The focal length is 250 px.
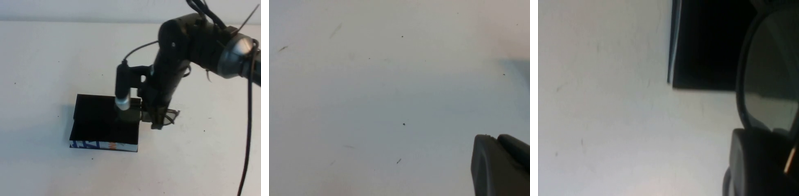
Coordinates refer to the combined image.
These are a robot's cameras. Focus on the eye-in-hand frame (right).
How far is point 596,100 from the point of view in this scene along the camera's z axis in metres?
0.221

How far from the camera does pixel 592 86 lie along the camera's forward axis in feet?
0.709

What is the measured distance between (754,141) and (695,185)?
0.587 feet

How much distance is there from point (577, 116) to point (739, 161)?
0.176 m

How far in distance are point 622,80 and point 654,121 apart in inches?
1.93

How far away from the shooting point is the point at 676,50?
19.4cm

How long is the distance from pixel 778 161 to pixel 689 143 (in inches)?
5.49

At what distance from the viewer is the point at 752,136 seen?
0.105 m

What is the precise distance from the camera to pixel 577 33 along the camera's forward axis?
0.662 ft

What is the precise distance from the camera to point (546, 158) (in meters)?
0.235

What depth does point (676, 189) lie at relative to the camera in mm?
263

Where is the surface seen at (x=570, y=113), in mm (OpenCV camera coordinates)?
(-87, 9, 223)

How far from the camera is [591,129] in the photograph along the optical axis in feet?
0.754

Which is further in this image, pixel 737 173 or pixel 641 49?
pixel 641 49

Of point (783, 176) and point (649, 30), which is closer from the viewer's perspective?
point (783, 176)

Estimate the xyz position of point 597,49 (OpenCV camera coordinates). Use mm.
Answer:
(-58, -44, 206)

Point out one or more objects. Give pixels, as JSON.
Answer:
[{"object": "lens", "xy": [770, 81]}]
